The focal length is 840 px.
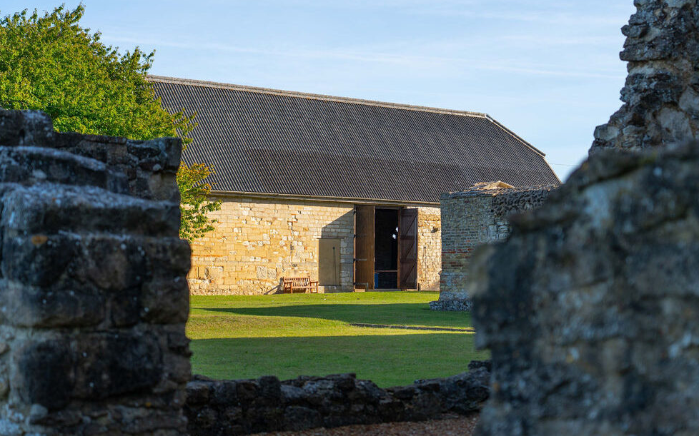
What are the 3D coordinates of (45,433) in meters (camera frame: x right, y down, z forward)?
(-1.49, 1.05, 4.11)

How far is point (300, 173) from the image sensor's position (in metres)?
32.1

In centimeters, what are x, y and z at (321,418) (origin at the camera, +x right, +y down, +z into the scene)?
(-24, 172, 721)

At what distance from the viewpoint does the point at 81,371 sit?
417 cm

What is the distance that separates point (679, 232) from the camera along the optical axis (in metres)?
2.10

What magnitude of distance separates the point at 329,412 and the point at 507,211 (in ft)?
47.9

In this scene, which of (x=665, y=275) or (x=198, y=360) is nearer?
(x=665, y=275)

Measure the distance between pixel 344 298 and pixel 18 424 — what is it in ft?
75.5

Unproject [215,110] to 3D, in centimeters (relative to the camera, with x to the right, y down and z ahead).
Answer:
(-531, -425, 3327)

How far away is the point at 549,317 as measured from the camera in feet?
7.58

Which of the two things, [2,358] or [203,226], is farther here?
[203,226]

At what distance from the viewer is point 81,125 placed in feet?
55.0

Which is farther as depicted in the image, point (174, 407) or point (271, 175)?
point (271, 175)

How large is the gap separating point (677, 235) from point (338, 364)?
9.20 metres

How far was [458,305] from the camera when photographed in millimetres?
22241

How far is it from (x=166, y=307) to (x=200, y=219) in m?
19.3

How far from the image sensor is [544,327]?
91.5 inches

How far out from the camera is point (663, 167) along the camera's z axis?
2.14 m

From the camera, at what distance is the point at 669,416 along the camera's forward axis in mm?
2085

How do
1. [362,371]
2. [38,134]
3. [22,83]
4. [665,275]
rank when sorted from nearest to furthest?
[665,275], [38,134], [362,371], [22,83]

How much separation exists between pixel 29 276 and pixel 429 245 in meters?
29.8

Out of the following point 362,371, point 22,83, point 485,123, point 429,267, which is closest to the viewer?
point 362,371

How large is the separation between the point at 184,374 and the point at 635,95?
180 inches
